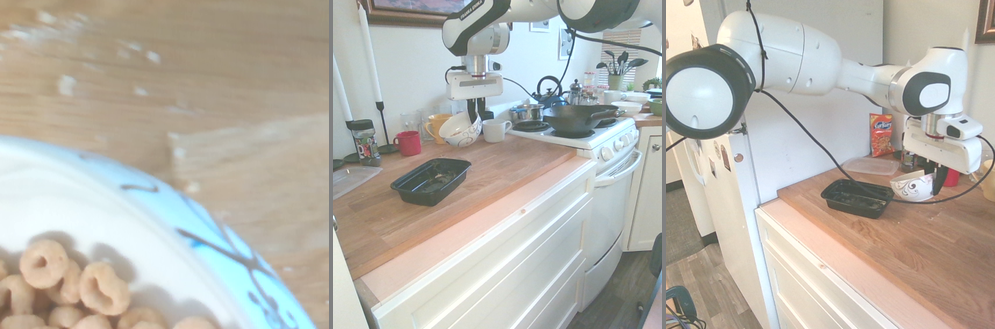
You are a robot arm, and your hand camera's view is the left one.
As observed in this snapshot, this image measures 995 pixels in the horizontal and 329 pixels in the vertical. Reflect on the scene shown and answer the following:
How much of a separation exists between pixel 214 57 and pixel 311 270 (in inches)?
3.50

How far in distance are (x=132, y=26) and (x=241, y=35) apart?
4.2 centimetres

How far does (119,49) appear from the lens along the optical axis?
0.272 metres

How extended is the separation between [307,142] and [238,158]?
2.7 centimetres

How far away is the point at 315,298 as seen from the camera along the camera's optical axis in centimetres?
26.8

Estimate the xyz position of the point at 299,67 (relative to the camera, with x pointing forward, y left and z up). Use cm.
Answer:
(27.1, -5.2, 3.8)

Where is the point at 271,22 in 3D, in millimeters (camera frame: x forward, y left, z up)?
(272, -41, 55)

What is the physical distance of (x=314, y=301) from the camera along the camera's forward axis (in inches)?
10.54

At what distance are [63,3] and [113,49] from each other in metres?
0.027

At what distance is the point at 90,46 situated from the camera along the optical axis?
0.272 m

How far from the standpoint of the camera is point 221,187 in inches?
10.62

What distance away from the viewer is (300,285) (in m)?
0.268

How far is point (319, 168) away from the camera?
270 millimetres

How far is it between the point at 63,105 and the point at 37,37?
0.028m

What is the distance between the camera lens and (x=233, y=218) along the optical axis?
269 millimetres

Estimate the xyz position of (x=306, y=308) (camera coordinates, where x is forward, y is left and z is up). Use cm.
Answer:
(26.8, -5.3, -5.4)

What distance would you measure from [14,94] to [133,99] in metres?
0.046

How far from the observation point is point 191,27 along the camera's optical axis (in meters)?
0.272
